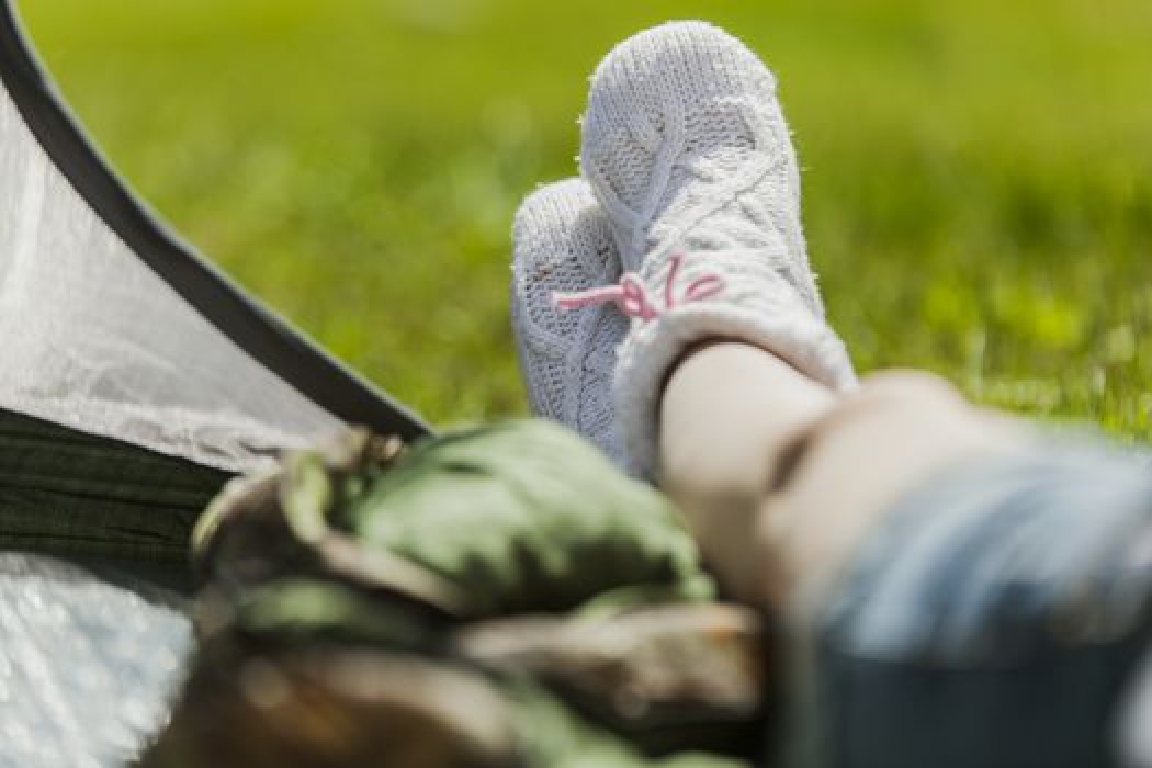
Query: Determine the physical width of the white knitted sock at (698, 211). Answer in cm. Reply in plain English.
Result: The span of the white knitted sock at (698, 211) from edge to edge is 8.8 cm.
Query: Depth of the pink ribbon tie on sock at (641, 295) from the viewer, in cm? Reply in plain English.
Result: In camera coordinates, the pink ribbon tie on sock at (641, 295) has a depth of 150.9 cm.
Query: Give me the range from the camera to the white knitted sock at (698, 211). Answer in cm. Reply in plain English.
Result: The white knitted sock at (698, 211) appears at a camera distance of 161.3 cm.
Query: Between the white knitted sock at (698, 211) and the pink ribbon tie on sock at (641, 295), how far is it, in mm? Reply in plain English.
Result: The distance from the pink ribbon tie on sock at (641, 295) to the white knitted sock at (698, 211) is 116 mm.
